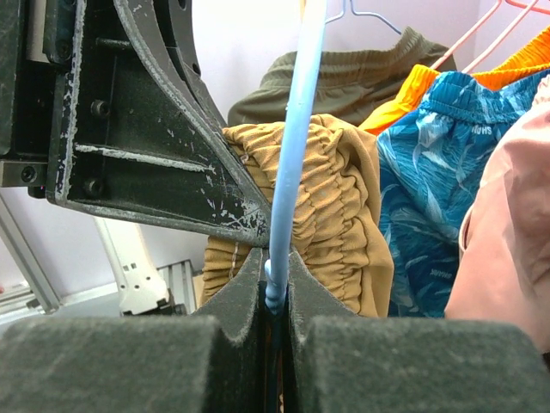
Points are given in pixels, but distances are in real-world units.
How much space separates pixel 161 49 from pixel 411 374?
138mm

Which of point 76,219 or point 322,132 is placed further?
point 76,219

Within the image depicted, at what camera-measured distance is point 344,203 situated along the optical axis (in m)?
0.15

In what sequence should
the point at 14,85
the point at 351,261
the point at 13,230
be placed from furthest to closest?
the point at 13,230 > the point at 351,261 > the point at 14,85

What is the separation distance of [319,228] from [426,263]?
33.8 cm

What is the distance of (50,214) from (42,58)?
0.72 m

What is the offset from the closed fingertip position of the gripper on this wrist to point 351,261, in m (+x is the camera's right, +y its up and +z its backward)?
(0.033, -0.006, -0.007)

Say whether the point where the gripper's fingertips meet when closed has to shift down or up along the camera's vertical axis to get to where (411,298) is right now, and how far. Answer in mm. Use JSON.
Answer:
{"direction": "down", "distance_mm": 88}

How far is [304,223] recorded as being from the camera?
145 mm

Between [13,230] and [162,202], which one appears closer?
[162,202]

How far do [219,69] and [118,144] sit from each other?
638mm

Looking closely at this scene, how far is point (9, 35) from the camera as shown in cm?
12.5

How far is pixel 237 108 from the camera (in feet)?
1.58

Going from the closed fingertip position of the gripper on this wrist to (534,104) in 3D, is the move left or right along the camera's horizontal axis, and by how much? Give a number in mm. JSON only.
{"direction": "right", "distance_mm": 197}

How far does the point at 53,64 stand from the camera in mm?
128

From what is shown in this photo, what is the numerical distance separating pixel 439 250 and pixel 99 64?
1.296 ft

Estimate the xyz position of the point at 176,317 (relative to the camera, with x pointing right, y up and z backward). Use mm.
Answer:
(-9, -10, -35)

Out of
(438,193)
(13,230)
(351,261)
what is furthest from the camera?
(13,230)

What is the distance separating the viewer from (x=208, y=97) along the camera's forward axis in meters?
0.16

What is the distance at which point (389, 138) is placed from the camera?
1.145 feet

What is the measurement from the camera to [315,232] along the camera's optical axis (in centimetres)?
14.9

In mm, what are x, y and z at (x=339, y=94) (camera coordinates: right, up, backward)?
(89, 156, -522)

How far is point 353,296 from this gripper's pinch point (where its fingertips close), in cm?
4.2

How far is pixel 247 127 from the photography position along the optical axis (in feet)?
0.47

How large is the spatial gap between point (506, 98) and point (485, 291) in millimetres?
228

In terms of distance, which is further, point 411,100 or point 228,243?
point 411,100

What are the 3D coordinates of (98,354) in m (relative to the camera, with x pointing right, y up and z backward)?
(-0.015, -0.013, -0.032)
